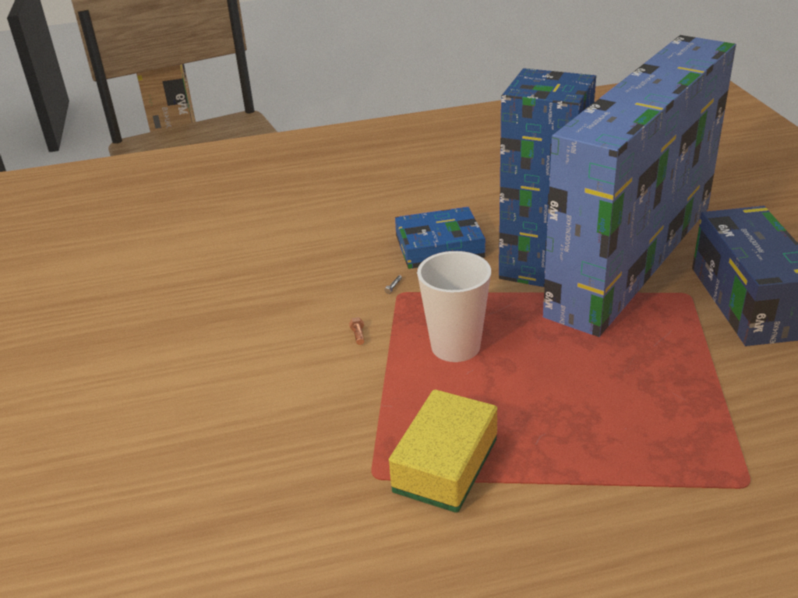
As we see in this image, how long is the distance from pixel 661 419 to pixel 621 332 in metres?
0.119

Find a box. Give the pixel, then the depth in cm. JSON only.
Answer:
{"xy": [530, 163], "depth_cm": 83.1}

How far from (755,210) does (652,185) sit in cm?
13.1

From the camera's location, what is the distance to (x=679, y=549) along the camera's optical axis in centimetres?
63.2

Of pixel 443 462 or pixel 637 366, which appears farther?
pixel 637 366

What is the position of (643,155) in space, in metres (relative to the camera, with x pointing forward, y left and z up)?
(0.772, -0.214, 0.126)

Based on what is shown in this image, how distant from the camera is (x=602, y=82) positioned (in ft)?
12.306

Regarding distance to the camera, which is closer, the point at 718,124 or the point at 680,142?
the point at 680,142

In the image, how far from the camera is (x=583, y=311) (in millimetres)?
825

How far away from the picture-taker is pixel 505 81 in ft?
12.520

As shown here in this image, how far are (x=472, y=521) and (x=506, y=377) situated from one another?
167mm

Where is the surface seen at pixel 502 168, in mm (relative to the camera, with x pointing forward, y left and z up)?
(846, -99, 125)

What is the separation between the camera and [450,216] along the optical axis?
3.223 ft

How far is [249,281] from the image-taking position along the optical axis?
3.098 ft

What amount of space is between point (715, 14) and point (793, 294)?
13.272ft

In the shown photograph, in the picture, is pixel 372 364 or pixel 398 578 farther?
pixel 372 364

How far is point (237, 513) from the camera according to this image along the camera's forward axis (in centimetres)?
68.1

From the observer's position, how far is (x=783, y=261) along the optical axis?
79.9cm
